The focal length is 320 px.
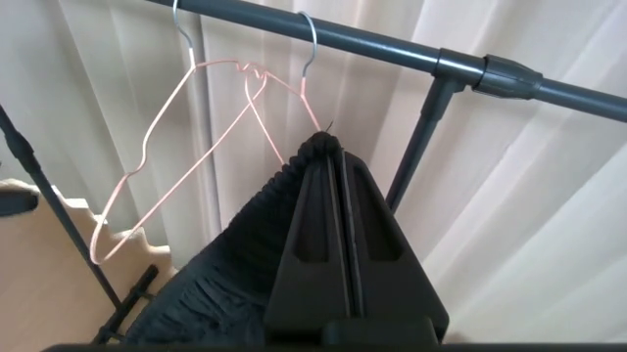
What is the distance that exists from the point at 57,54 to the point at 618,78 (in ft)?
3.639

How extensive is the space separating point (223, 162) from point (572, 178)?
0.759 metres

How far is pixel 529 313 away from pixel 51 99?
1478 mm

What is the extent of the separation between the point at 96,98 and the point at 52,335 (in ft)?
2.777

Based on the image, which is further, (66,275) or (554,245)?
(66,275)

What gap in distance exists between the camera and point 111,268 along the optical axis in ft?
4.077

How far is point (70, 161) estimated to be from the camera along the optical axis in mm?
1087

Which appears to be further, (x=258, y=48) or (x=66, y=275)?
(x=66, y=275)

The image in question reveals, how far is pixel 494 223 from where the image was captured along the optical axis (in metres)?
0.705

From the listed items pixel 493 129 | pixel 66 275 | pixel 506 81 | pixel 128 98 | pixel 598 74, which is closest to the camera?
pixel 506 81

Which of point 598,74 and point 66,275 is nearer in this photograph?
point 598,74

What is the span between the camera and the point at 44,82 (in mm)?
839

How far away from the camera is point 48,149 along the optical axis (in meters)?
1.067

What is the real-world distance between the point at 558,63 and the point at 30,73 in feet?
3.843

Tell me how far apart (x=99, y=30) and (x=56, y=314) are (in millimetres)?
1015

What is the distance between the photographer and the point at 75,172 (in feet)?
3.664

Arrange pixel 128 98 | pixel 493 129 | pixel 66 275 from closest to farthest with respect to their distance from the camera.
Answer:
1. pixel 493 129
2. pixel 128 98
3. pixel 66 275

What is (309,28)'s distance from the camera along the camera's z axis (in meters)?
0.289

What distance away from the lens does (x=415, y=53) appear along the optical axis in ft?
0.872

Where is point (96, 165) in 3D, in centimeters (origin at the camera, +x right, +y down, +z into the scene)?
(-71.2, -3.7, 103.9)

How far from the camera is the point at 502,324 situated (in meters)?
0.969

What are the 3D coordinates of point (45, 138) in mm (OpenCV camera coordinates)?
(-870, -127, 1022)

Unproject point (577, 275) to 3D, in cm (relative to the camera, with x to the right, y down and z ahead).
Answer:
(62.5, 23.1, 73.1)
